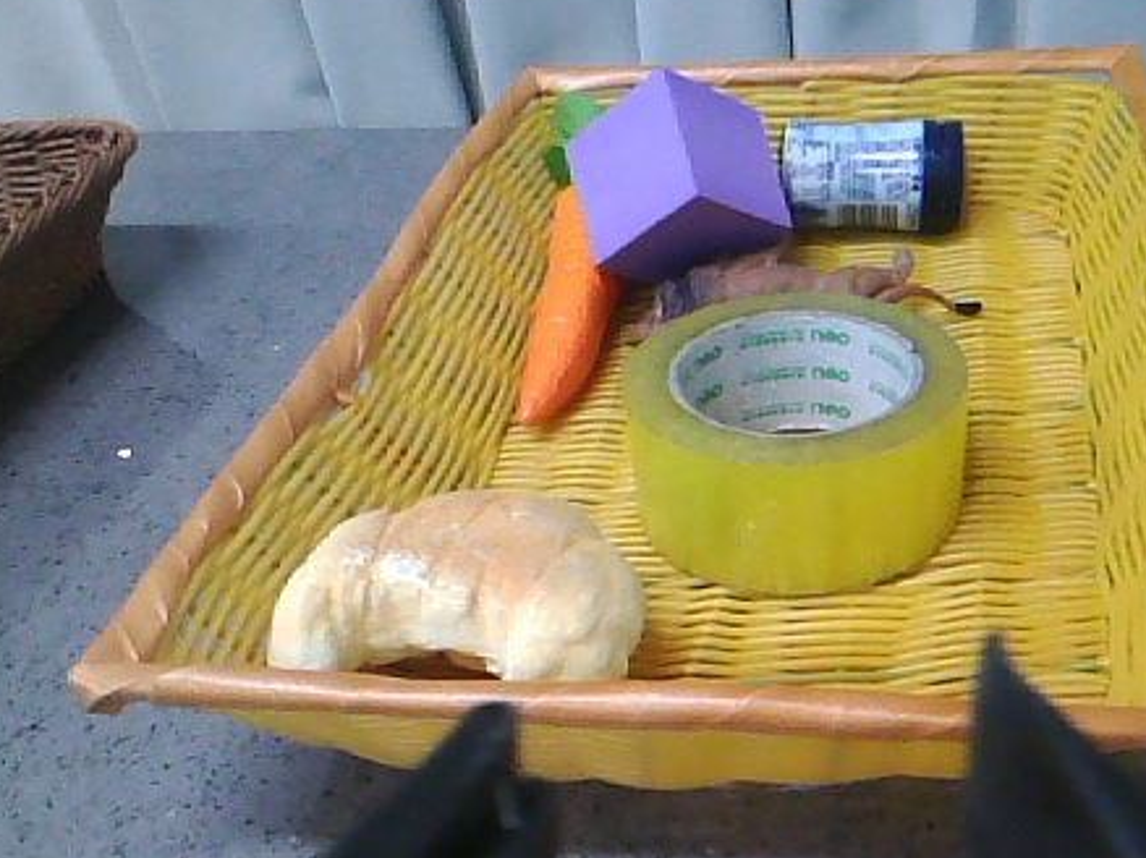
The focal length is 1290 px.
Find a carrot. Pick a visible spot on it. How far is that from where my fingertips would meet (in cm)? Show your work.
Where the fingertips would meet: at (759, 786), depth ≈ 11.7 cm
Carrot: at (582, 294), depth ≈ 50.7 cm
Ahead = object depth − fingertip depth = 50.7 − 11.7 = 39.0 cm
Right of the fingertips ≈ -6.0 cm
Down from the fingertips ≈ -8.6 cm
Total distance = √(ahead² + right² + down²) = √(39.0² + (-6.0)² + (-8.6)²) = 40.4 cm
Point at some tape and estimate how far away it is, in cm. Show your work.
Pixel: (843, 451)
Edge pixels: (632, 452), (964, 435)
Apparent span = √((964 − 632)² + (452 − 435)²) = 332 px
Real span ≈ 10.2 cm
Distance from the camera = focal length × real span / apparent span = 1290 × 10.2 / 332 = 39.6 cm
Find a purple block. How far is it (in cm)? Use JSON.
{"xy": [673, 168], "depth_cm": 49.0}
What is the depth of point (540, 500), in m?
0.354
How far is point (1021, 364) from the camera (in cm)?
49.2
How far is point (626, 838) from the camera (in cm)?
33.7
